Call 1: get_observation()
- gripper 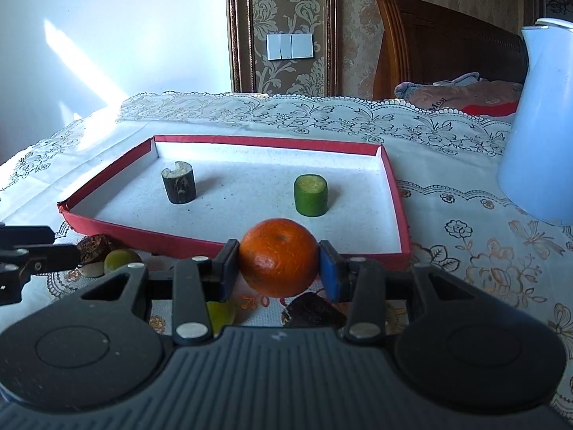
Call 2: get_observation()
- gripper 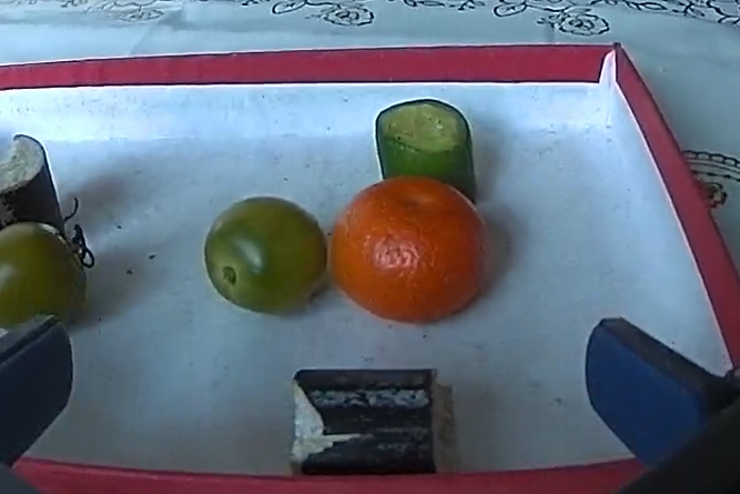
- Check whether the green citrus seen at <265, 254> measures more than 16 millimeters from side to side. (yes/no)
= Yes.
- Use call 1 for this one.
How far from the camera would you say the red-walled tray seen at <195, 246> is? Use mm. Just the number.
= 208
